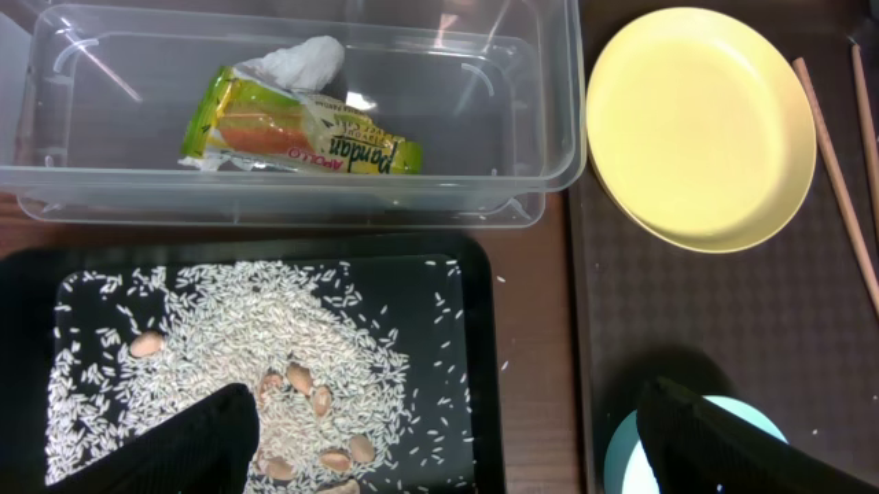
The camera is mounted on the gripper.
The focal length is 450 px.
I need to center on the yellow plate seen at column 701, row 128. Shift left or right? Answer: right
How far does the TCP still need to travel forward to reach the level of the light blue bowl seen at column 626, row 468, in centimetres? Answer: approx. 12.0 centimetres
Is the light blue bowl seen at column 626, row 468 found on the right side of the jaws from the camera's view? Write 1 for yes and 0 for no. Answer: 1
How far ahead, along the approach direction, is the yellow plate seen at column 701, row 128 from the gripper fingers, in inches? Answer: approx. 11.0 inches
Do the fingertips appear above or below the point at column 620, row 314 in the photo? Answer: below
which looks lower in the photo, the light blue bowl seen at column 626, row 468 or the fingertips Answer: the light blue bowl seen at column 626, row 468
